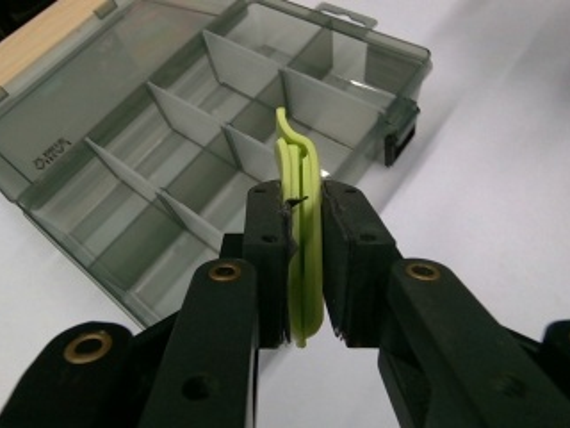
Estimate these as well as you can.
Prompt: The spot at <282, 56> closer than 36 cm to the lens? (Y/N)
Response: Y

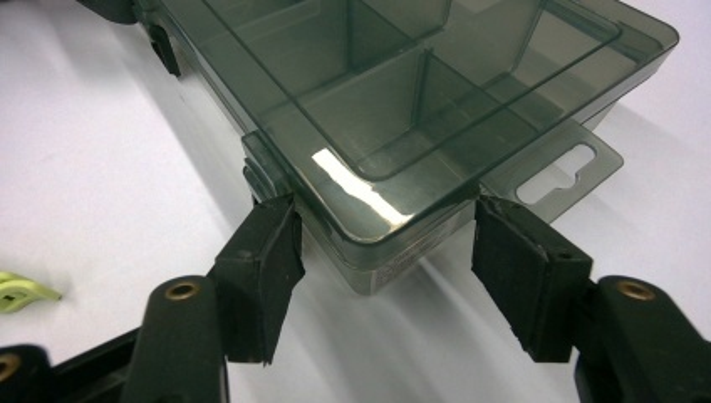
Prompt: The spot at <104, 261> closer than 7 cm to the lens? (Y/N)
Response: N

